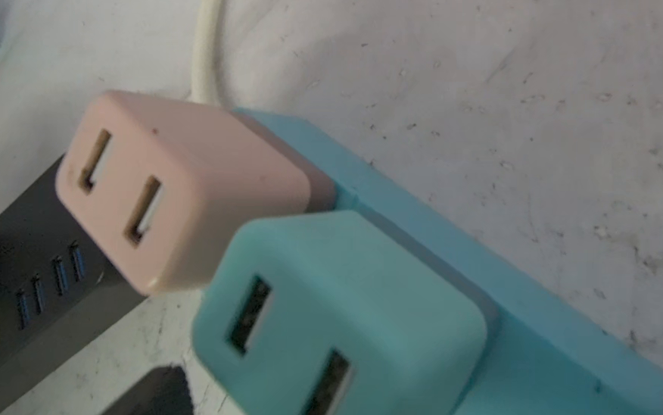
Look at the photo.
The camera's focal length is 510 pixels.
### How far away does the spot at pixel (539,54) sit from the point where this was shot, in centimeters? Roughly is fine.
14

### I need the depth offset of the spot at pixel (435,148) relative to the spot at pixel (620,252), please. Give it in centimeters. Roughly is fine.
3

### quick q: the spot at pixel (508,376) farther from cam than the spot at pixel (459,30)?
no

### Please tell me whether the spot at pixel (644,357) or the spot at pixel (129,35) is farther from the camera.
spot at pixel (129,35)

